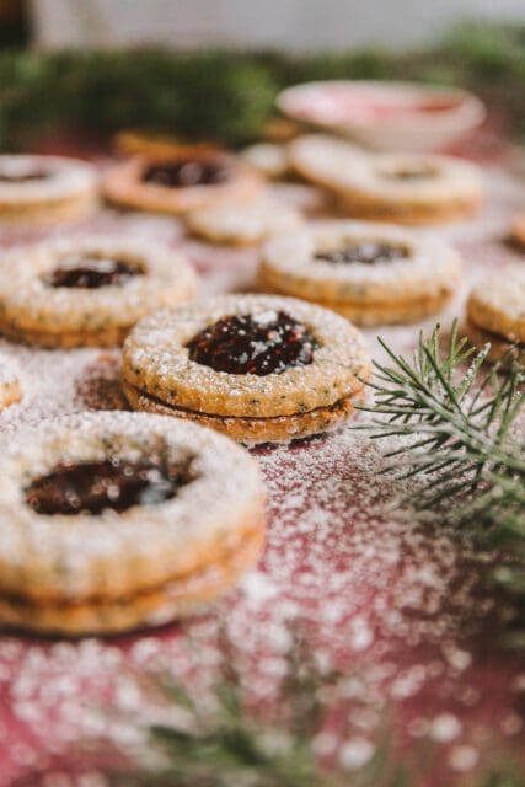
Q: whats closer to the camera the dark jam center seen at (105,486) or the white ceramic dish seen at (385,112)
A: dark jam center
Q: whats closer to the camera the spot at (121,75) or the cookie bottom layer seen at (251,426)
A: cookie bottom layer seen at (251,426)
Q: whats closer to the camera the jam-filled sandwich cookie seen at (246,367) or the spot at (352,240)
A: jam-filled sandwich cookie seen at (246,367)
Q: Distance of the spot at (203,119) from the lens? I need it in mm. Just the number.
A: 530
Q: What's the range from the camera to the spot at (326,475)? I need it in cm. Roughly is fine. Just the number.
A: 30
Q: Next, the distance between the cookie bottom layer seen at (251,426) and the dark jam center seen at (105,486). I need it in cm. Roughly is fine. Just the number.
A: 5
